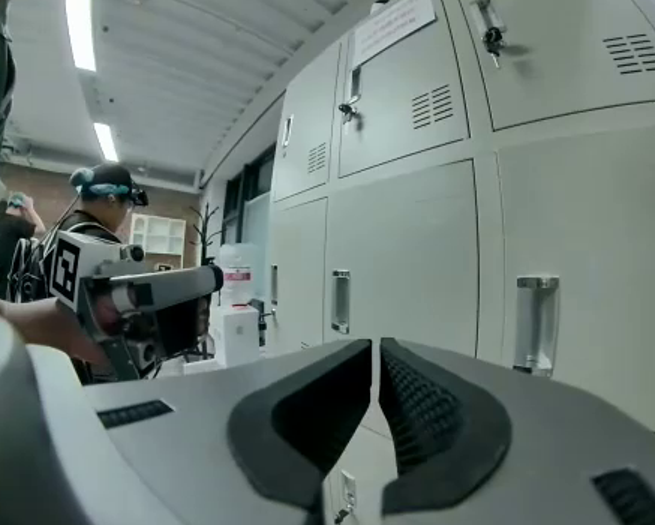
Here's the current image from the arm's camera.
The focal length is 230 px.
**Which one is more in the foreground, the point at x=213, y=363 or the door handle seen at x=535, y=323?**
It's the door handle seen at x=535, y=323.

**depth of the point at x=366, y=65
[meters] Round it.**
About 0.37 meters from the camera.

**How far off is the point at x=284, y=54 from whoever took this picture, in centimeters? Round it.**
Its depth is about 146 centimeters.

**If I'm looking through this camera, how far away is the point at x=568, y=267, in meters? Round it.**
About 0.15 meters.

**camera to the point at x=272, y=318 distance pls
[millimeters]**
I'd estimate 643 millimeters.

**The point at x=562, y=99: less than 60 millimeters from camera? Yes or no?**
No.

